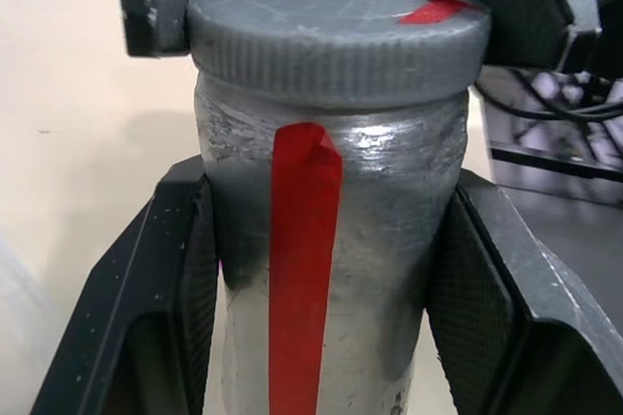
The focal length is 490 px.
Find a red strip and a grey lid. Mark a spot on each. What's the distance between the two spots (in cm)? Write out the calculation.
Red strip: pixel (305, 160), depth ≈ 6.3 cm
Grey lid: pixel (302, 31), depth ≈ 6.0 cm
Difference across the image ≈ 1.6 cm
Depth difference = 6.3 − 6.0 = 0.3 cm
Total distance = √(difference across the image² + depth difference²) = √(1.6² + 0.3²) = 1.6 cm
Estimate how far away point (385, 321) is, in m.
0.077
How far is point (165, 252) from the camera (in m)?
0.065
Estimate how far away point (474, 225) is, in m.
0.070
